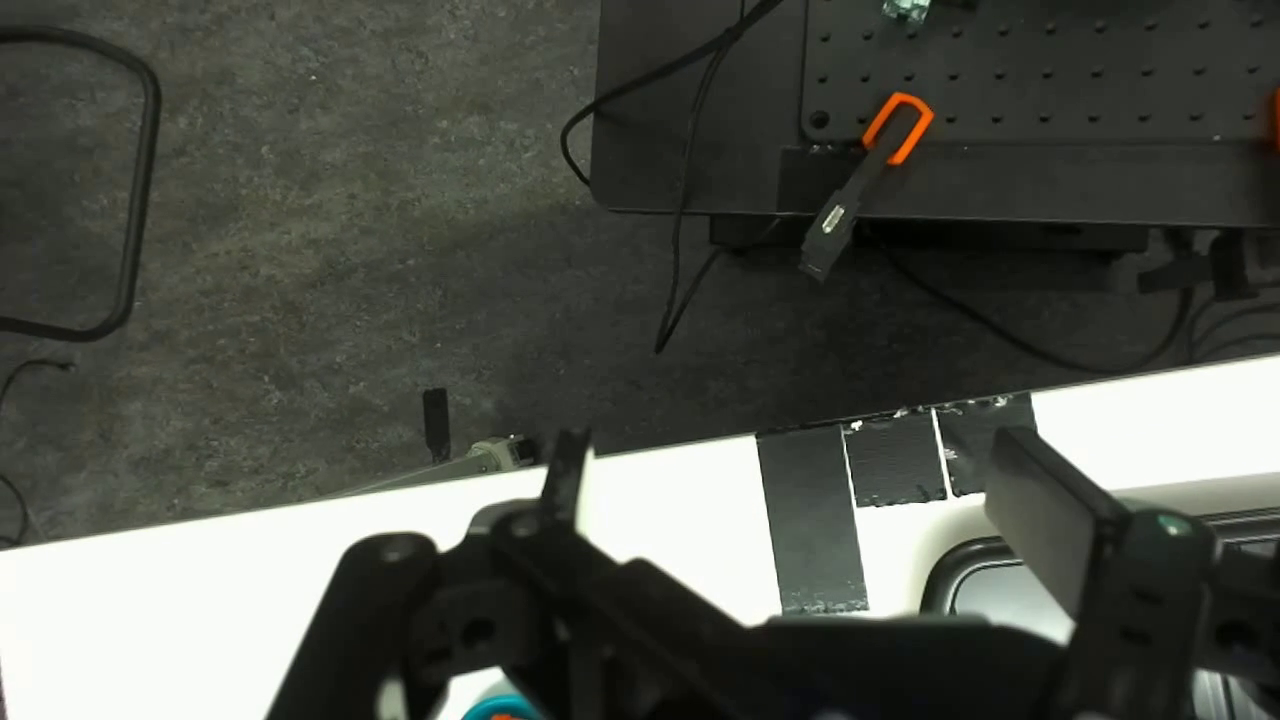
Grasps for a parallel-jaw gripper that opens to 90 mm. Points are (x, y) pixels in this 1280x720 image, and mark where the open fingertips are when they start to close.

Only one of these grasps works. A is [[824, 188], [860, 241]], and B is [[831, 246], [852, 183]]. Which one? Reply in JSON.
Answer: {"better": "A", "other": "too_narrow"}

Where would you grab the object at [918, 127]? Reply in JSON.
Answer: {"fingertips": [[838, 168], [883, 198]]}

